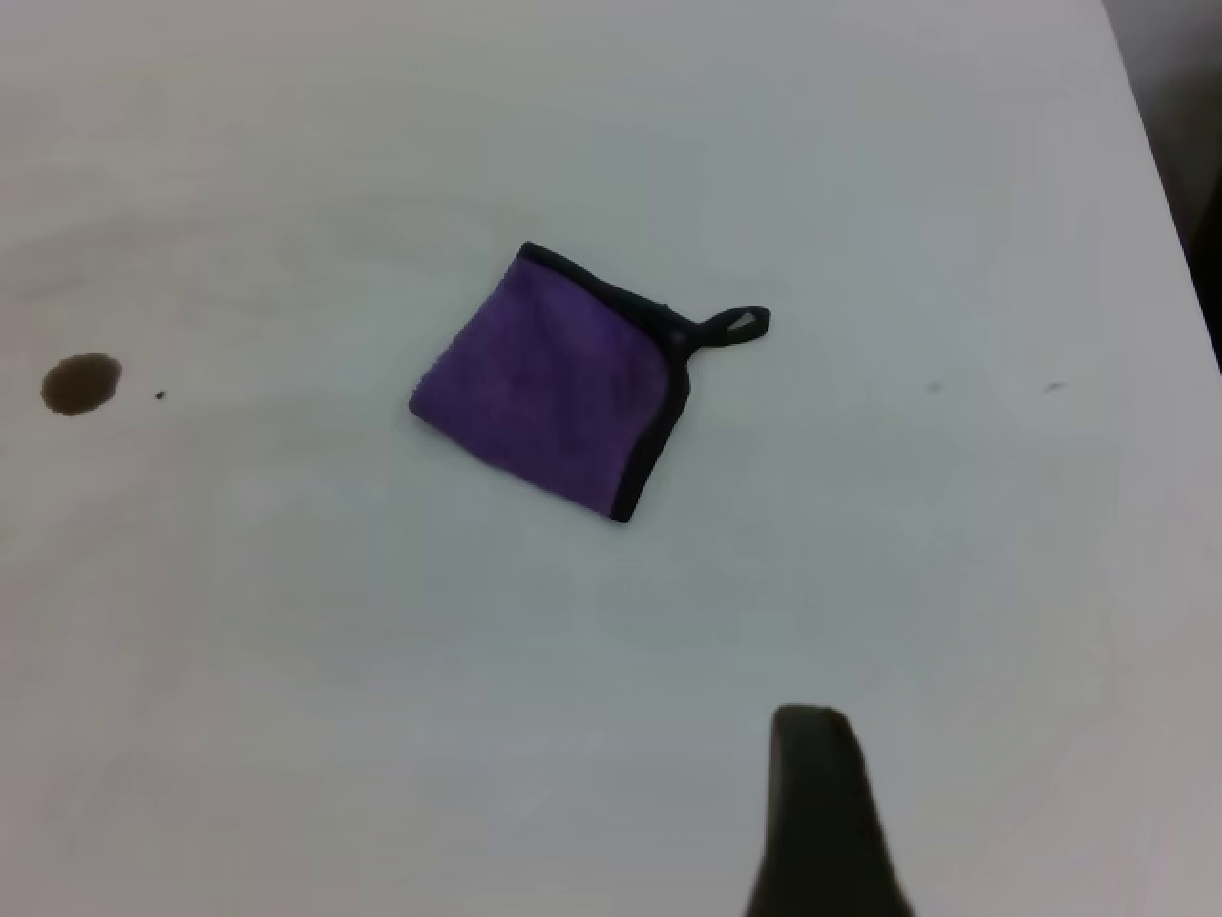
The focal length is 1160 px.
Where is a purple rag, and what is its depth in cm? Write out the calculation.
Pixel: (562, 386)
Edge pixels: (495, 292), (672, 421)
Size in the image = sqrt((672 - 495)**2 + (421 - 292)**2) = 219 px
True size ~ 11.1 cm
Depth = focal length * true size / size in the image = 1160 * 11.1 / 219 = 58.8 cm
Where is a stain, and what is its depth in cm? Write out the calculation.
Pixel: (79, 383)
Edge pixels: (42, 384), (117, 384)
Size in the image = 117 - 42 = 75 px
True size ~ 3.5 cm
Depth = focal length * true size / size in the image = 1160 * 3.5 / 75 = 54.1 cm
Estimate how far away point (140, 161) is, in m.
0.63
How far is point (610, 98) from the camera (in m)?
0.67
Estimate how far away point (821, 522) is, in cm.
52.9
